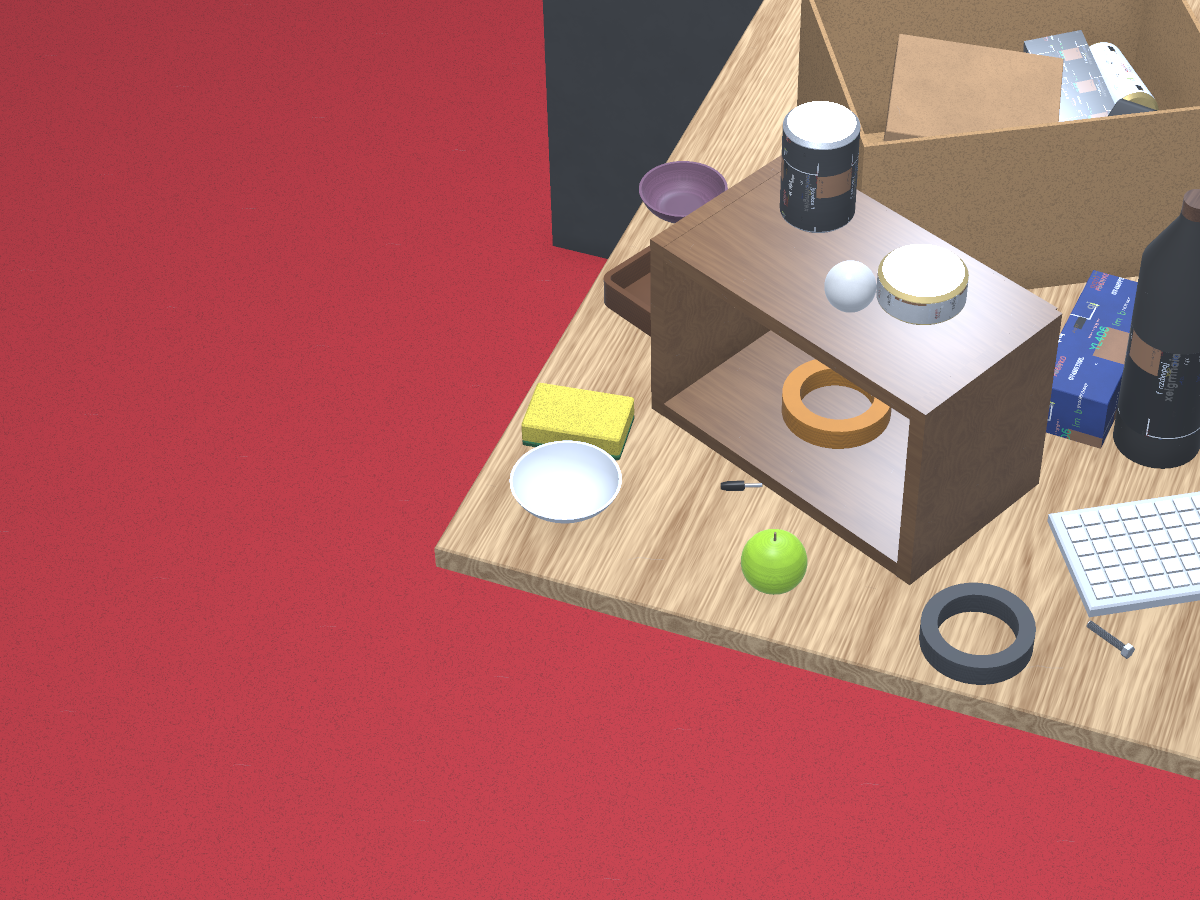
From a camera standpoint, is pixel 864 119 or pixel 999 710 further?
pixel 864 119

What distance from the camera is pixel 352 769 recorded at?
352.1 centimetres

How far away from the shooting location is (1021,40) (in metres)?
2.966

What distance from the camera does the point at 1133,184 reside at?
2.748 m

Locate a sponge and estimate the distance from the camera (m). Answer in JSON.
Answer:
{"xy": [578, 418], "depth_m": 2.654}

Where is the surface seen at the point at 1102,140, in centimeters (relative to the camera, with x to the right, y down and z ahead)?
(51.8, -31.9, 269.9)

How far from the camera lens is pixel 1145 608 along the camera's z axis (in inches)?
98.07

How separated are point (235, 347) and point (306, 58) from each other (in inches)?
30.41

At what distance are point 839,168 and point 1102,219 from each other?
415 millimetres

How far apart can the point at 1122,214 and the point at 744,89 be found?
530mm

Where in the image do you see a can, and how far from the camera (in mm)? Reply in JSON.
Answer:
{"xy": [922, 284], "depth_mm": 2439}

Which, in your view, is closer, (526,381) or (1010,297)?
(1010,297)

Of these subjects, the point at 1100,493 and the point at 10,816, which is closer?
the point at 1100,493

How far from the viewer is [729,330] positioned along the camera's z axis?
2704 millimetres

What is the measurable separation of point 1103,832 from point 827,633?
1092 mm

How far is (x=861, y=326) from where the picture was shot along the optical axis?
2.452m

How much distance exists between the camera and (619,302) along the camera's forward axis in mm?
2797

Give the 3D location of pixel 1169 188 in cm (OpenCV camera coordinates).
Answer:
(60.0, -27.6, 275.9)

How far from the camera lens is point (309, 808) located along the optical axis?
136.82 inches
